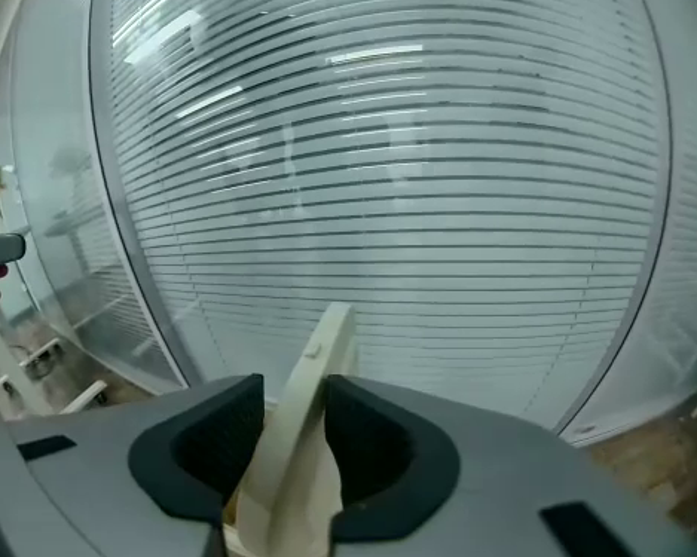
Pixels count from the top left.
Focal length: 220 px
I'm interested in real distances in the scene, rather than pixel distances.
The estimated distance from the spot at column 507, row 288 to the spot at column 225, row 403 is 15 in.
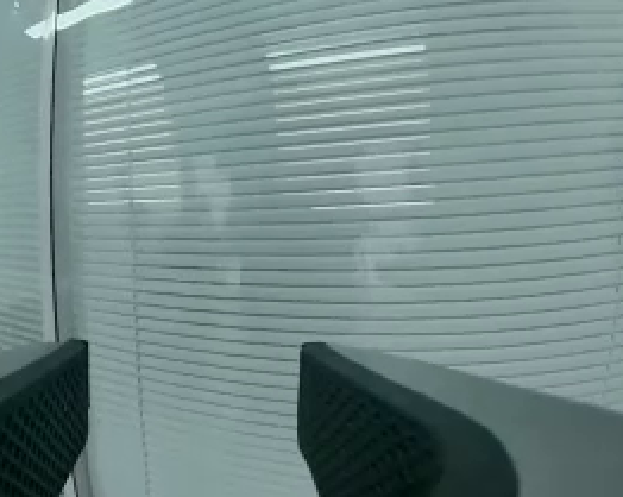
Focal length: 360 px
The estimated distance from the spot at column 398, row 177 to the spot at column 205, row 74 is 11 in.
